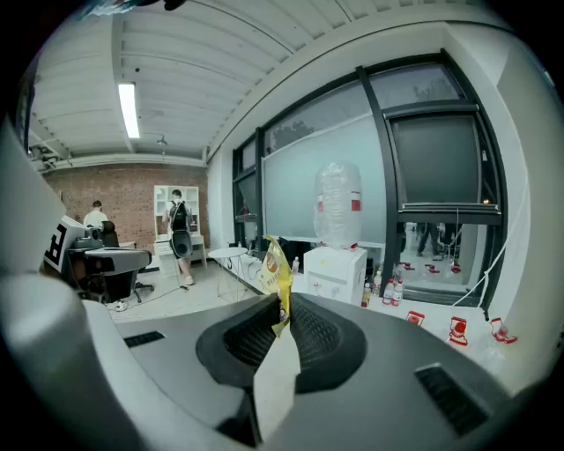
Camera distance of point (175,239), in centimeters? 213.8 centimeters.
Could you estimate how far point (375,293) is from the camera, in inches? 38.5 inches.
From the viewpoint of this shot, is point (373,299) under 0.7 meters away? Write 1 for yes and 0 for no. 0
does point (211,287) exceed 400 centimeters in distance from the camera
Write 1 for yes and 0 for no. 0
